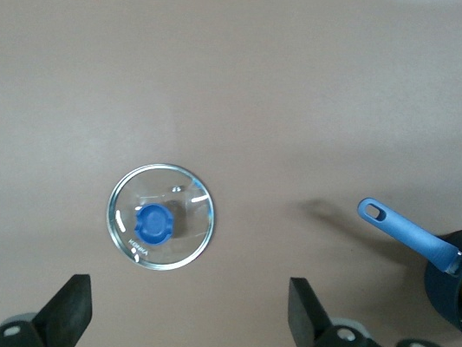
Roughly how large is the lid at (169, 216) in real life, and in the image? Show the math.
Real size ≈ 17.3 cm
Opposite edges: (107, 216), (213, 216)
Size in the image = 213 - 107 = 106 px
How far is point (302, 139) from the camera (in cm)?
52.8
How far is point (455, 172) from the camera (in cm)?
52.0
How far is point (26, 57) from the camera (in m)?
0.539
